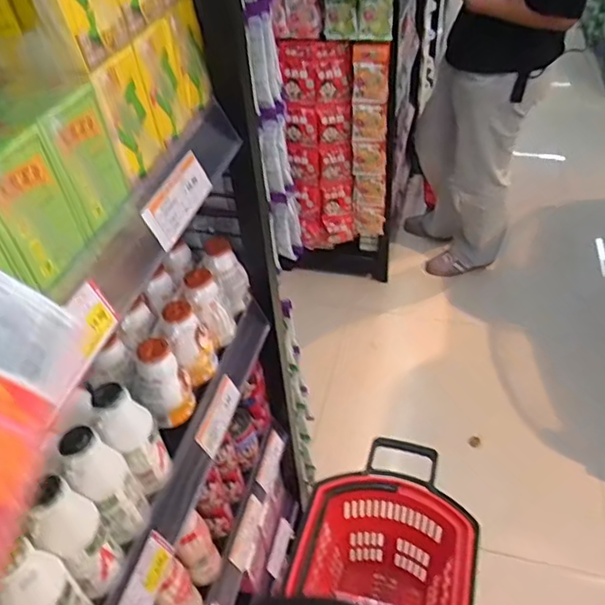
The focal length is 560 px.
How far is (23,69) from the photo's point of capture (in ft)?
1.30

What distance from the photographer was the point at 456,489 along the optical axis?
5.275ft

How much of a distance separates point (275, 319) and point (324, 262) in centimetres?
138.7

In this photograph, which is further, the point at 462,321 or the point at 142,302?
the point at 462,321

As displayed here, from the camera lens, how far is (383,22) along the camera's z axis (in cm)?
144.5

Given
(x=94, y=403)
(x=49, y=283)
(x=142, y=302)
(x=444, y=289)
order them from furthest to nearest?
(x=444, y=289) → (x=142, y=302) → (x=94, y=403) → (x=49, y=283)

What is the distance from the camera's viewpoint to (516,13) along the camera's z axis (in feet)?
4.92

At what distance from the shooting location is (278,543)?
1.07 m

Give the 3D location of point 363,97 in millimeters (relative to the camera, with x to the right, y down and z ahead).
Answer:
(175, -589, 1602)

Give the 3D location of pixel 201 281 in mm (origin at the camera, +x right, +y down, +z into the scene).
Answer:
(-119, -25, 658)

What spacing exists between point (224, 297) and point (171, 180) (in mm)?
233

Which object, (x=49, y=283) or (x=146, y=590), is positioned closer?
(x=49, y=283)

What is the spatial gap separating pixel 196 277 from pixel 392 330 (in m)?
1.64

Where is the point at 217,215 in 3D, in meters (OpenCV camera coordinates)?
(-0.111, -0.113, 0.730)

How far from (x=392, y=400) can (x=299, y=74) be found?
132.9 cm

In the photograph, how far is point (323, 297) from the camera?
2.18 meters

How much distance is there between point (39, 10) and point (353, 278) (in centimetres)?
184.5

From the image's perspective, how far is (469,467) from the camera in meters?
1.59

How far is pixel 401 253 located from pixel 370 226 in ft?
1.57

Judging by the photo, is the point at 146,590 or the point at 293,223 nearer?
the point at 146,590

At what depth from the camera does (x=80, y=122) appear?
37.4cm

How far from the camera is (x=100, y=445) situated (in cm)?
46.2

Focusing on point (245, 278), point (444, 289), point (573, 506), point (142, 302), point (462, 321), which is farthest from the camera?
point (444, 289)
